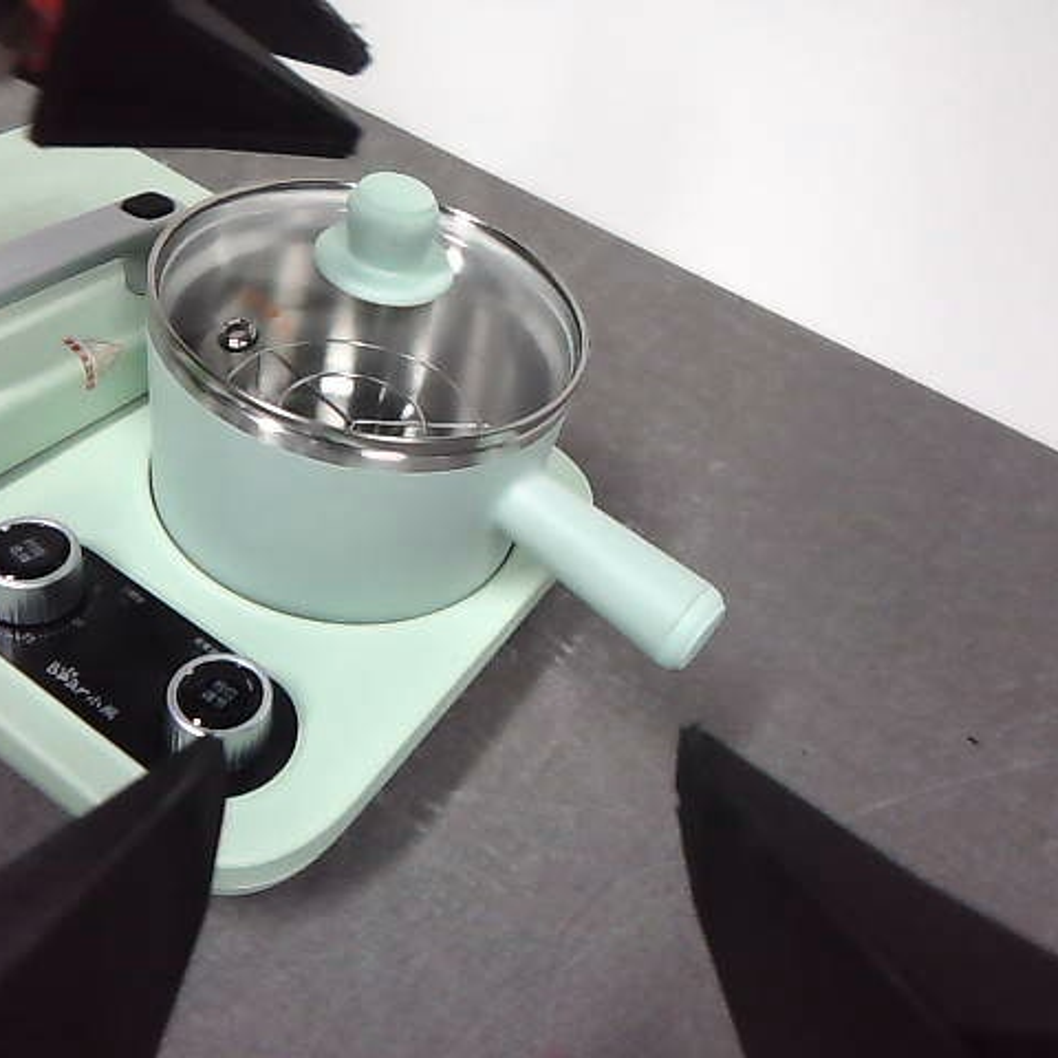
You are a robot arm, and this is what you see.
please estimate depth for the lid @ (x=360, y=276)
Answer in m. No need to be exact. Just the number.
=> 0.34
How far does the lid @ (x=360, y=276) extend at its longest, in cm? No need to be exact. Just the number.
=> 16
